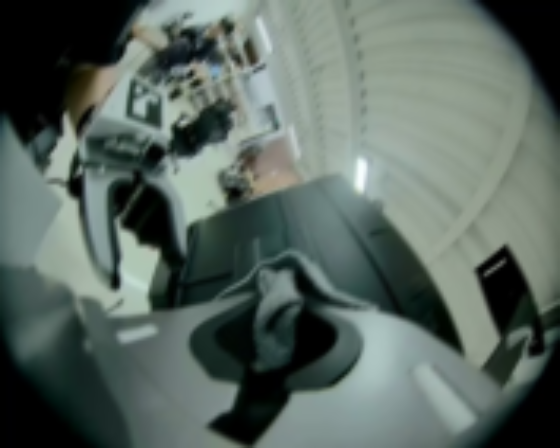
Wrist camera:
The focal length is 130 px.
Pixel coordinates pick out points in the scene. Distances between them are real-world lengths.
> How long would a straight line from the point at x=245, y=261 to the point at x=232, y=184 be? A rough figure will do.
That's roughly 3.9 m.
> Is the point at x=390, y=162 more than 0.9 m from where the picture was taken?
Yep
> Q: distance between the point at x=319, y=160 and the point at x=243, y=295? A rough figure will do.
Just about 4.0 m.
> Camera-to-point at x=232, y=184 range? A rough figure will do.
Around 3.6 m.
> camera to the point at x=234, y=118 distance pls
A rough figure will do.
About 3.3 m from the camera.
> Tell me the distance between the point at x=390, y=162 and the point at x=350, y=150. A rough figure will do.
Around 0.7 m.
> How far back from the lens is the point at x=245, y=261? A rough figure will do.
It's about 0.2 m away.
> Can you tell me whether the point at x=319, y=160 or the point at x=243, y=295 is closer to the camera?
It's the point at x=243, y=295.
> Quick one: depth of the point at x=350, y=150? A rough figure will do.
1.8 m, roughly.
